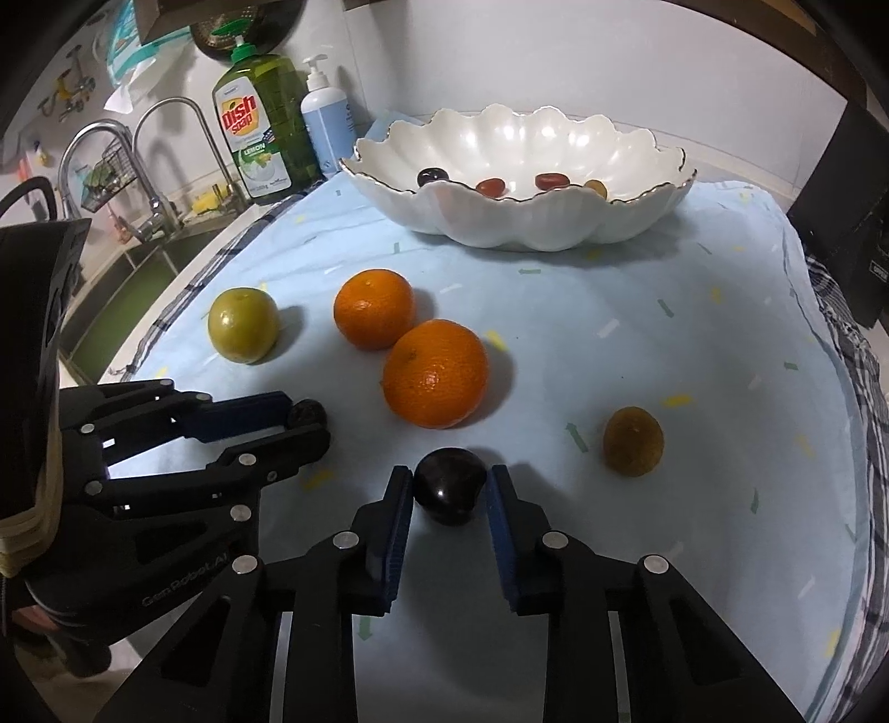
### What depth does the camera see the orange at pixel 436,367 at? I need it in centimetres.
Approx. 13.1 cm

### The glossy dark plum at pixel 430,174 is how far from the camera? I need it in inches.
Approx. 10.5 in

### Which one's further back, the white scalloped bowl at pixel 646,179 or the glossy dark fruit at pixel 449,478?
The white scalloped bowl

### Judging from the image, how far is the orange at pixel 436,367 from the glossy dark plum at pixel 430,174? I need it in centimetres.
Approx. 22.8 cm

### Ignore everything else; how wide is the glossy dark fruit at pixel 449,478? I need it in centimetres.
Approx. 2.5 cm

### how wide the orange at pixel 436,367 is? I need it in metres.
Approx. 0.043 m

